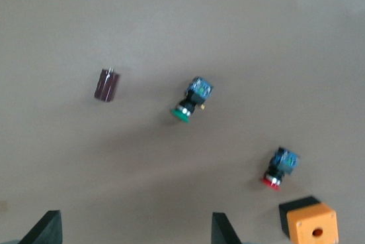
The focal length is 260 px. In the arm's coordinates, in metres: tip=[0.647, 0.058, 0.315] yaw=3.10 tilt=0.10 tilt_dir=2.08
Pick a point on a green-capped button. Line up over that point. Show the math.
Green-capped button: pixel (190, 100)
Going straight down, the gripper lands at: (139, 122)
Gap right in the image ≈ 0.090 m
Gap up in the image ≈ 0.042 m
Image right, in the arm's axes = (cos(yaw), sin(yaw)) = (cos(3.10), sin(3.10)) = (-0.999, 0.042)
Image up, in the arm's axes = (-sin(yaw), cos(yaw)) = (-0.042, -0.999)
Move = gap right × image right + gap up × image up = 0.090 × (-0.999, 0.042) + 0.042 × (-0.042, -0.999) = (-0.092, -0.038) m
Goal = tip + move = (0.647, 0.058) + (-0.092, -0.038) = (0.555, 0.020) m
Distance to move = √((-0.092)² + (-0.038)²) = 0.100 m
Lined up already (within 0.02 m)? 0.100 ≥ 0.02, so no
